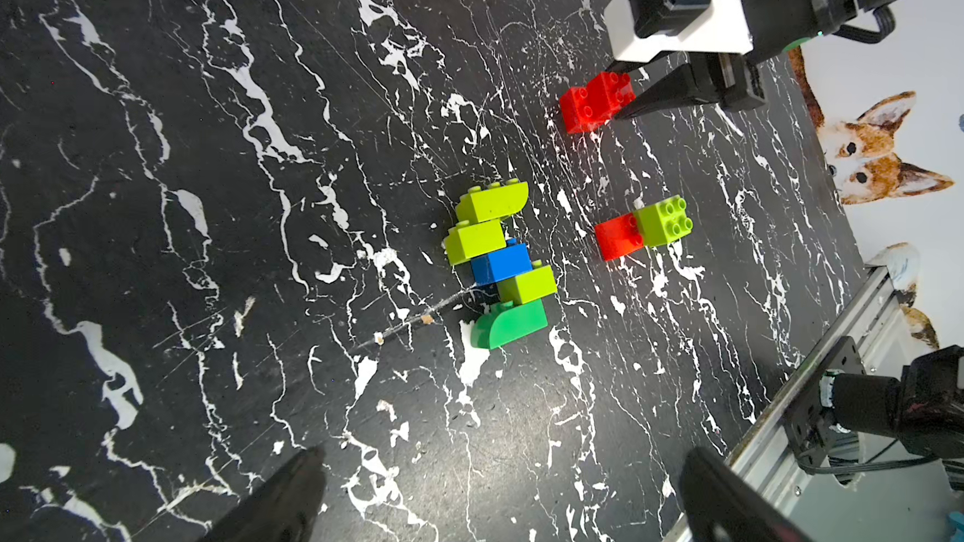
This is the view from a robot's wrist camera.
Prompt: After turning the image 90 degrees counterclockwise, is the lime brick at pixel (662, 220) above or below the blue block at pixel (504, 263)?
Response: above

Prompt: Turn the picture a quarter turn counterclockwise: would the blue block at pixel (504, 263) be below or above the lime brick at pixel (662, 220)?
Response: below

